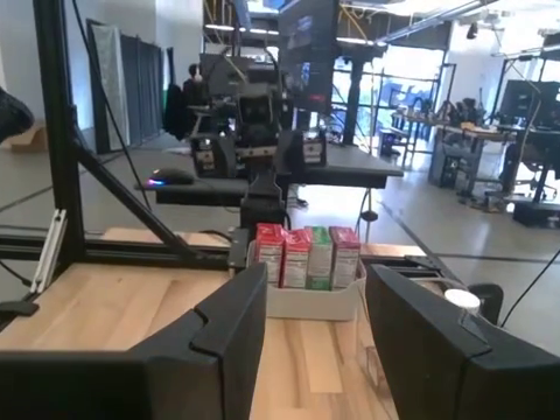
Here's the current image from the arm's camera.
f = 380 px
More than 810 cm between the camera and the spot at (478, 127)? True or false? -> False.
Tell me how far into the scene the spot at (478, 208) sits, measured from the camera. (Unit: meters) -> 4.107
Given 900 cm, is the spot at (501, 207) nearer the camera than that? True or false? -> True.
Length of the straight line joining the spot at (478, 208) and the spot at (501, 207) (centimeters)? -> 22.2
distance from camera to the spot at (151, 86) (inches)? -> 202.3
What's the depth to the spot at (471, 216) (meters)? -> 3.825
